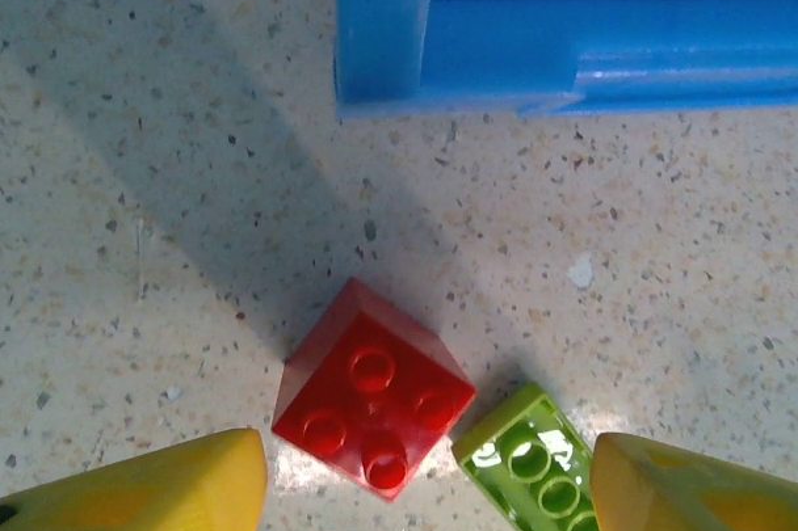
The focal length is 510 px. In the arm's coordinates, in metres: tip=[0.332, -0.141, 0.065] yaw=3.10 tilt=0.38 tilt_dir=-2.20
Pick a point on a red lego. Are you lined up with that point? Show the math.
Red lego: pixel (374, 404)
Going straight down, the gripper lands at: (413, 426)
Error right in the picture ≈ -0.007 m
Error up in the picture ≈ 0.006 m
Picture right, in the arm's axes = (cos(yaw), sin(yaw)) = (cos(3.10), sin(3.10)) = (-0.999, 0.042)
Picture up, in the arm's axes = (-sin(yaw), cos(yaw)) = (-0.042, -0.999)
Move = error right × picture right + error up × picture up = -0.007 × (-0.999, 0.042) + 0.006 × (-0.042, -0.999) = (0.007, -0.006) m
Target = tip + move = (0.332, -0.141) + (0.007, -0.006) = (0.339, -0.147) m
Length of the move = √(0.007² + (-0.006)²) = 0.009 m
Lined up (within 0.02 m)? 0.009 < 0.02, so yes
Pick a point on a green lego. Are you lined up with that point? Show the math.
Green lego: pixel (538, 476)
Going straight down, the gripper lands at: (413, 426)
Error right in the picture ≈ 0.041 m
Error up in the picture ≈ -0.032 m
Picture right, in the arm's axes = (cos(yaw), sin(yaw)) = (cos(3.10), sin(3.10)) = (-0.999, 0.042)
Picture up, in the arm's axes = (-sin(yaw), cos(yaw)) = (-0.042, -0.999)
Move = error right × picture right + error up × picture up = 0.041 × (-0.999, 0.042) + (-0.032) × (-0.042, -0.999) = (-0.040, 0.034) m
Target = tip + move = (0.332, -0.141) + (-0.040, 0.034) = (0.292, -0.107) m
Length of the move = √((-0.040)² + 0.034²) = 0.052 m
Lined up (within 0.02 m)? 0.052 ≥ 0.02, so no
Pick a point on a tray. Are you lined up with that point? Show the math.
Tray: pixel (381, 37)
Going straight down, the gripper lands at: (413, 426)
Error right in the picture ≈ -0.008 m
Error up in the picture ≈ 0.069 m
Picture right, in the arm's axes = (cos(yaw), sin(yaw)) = (cos(3.10), sin(3.10)) = (-0.999, 0.042)
Picture up, in the arm's axes = (-sin(yaw), cos(yaw)) = (-0.042, -0.999)
Move = error right × picture right + error up × picture up = -0.008 × (-0.999, 0.042) + 0.069 × (-0.042, -0.999) = (0.005, -0.069) m
Target = tip + move = (0.332, -0.141) + (0.005, -0.069) = (0.337, -0.210) m
Length of the move = √(0.005² + (-0.069)²) = 0.069 m
Lined up (within 0.02 m)? 0.069 ≥ 0.02, so no
